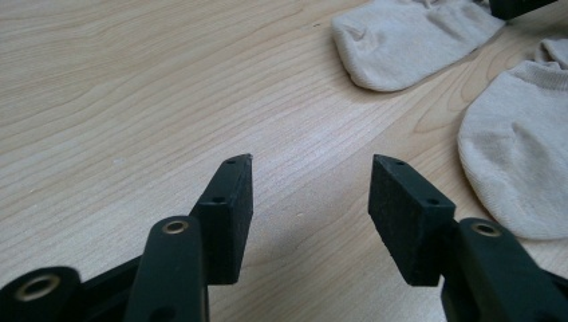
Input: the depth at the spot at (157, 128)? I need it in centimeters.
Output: 16
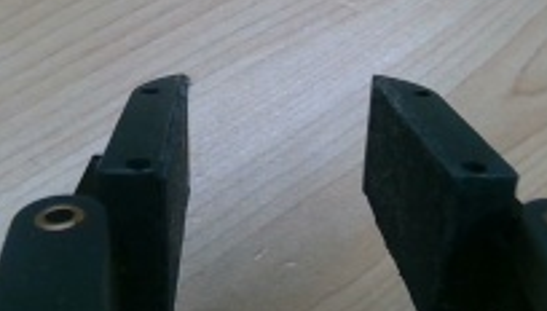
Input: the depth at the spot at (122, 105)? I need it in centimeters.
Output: 16
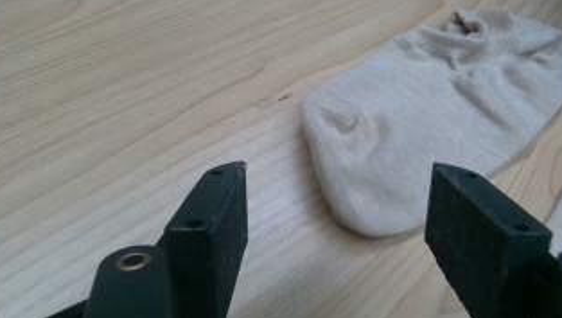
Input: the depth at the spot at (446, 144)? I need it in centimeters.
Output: 17
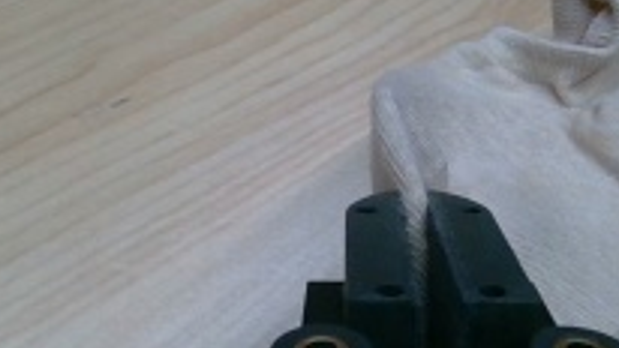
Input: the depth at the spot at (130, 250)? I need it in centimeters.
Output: 18
